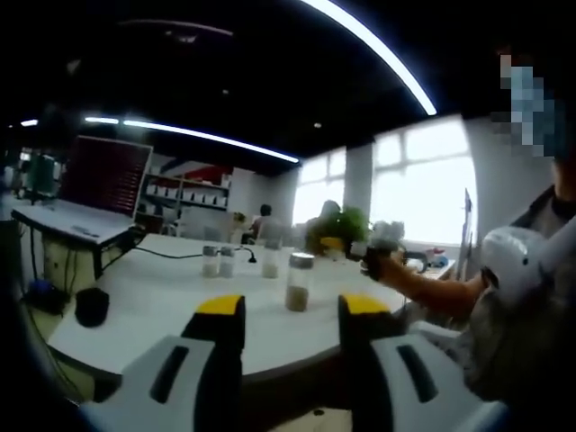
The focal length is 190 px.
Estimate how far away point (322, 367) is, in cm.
21.3
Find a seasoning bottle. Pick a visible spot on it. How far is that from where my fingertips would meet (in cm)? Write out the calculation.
Where the fingertips would meet: pixel (288, 285), depth ≈ 12.4 cm
Seasoning bottle: pixel (301, 261), depth ≈ 36.8 cm
Forward = object depth − fingertip depth = 36.8 − 12.4 = 24.4 cm
Right of the fingertips ≈ 2.0 cm
Down from the fingertips ≈ 4.6 cm
Distance = √(forward² + right² + down²) = √(24.4² + 2.0² + 4.6²) = 24.9 cm
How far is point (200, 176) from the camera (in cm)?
483.8
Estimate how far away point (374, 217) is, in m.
2.83
